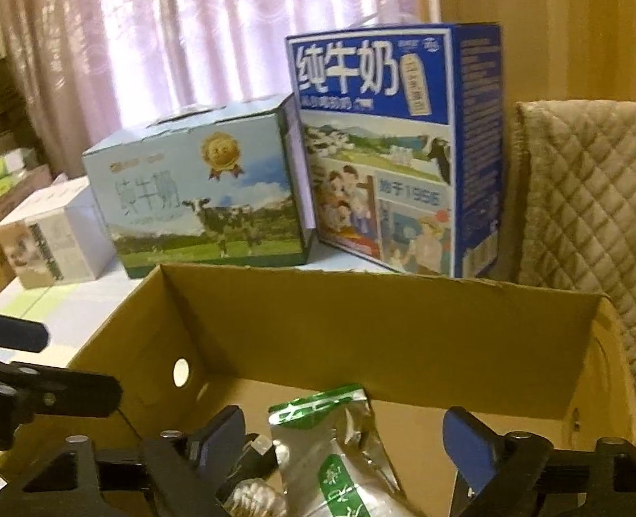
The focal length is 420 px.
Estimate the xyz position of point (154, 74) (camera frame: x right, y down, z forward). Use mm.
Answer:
(-611, -698, 1413)

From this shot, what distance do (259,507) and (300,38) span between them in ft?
1.482

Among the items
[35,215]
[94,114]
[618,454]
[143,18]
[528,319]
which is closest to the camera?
[618,454]

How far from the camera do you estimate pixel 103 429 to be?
0.267m

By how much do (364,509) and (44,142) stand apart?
7.041 feet

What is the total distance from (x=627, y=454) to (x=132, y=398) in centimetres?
32.1

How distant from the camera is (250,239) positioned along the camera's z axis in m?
0.529

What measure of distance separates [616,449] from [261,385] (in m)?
0.337

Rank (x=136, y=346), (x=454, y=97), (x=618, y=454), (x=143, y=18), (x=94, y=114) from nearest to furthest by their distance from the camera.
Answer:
(x=618, y=454), (x=136, y=346), (x=454, y=97), (x=143, y=18), (x=94, y=114)

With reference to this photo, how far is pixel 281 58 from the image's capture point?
1.313 meters

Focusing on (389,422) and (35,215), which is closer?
(389,422)

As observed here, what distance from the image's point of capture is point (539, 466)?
70 mm

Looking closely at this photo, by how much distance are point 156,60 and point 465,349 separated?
153.1cm

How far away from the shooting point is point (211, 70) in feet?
4.463

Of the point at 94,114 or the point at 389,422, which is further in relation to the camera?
the point at 94,114

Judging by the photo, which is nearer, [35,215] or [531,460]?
[531,460]

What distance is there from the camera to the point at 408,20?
1091mm

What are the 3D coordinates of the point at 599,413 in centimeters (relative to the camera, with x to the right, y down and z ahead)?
(15.5, 8.2, 18.7)

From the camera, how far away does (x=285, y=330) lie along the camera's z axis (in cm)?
32.8

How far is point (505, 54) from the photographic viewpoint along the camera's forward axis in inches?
16.72

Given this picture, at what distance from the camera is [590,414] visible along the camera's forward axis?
8.08 inches

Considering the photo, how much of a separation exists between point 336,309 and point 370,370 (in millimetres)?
63

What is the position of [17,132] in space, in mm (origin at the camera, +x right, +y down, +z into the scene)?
(-1462, -662, 1641)
